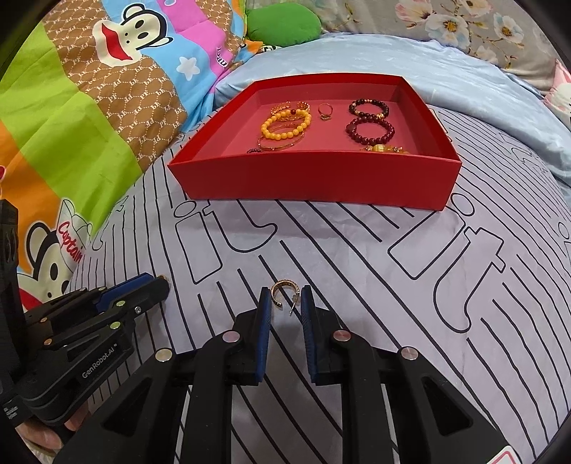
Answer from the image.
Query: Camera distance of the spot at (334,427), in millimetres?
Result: About 87 mm.
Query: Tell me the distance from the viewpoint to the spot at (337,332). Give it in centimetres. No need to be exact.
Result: About 8 cm.
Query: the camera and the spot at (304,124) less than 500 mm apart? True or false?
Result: True.
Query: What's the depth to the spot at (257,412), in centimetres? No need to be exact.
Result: About 10 cm.
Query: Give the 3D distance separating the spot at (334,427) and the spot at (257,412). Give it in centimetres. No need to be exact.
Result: About 4 cm.
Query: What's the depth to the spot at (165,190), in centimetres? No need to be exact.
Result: About 24 cm.
